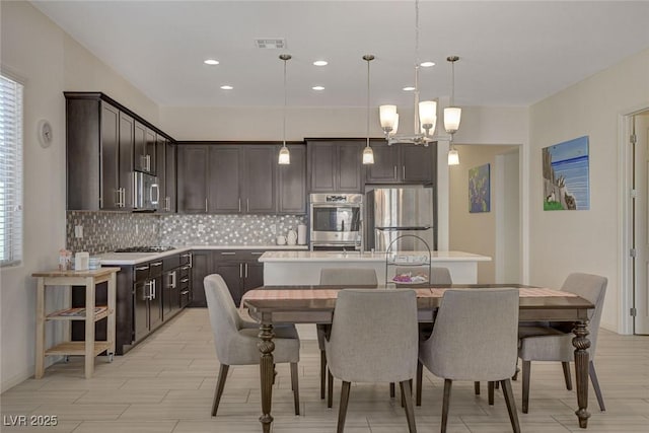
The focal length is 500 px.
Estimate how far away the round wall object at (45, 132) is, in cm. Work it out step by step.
Opposite edges: (45, 120), (45, 148)
Real span ~ 21.9 cm
Apparent span = 148 - 120 = 28 px
Distance = focal length * real span / apparent span = 500 * 21.9 / 28 = 391.1 cm
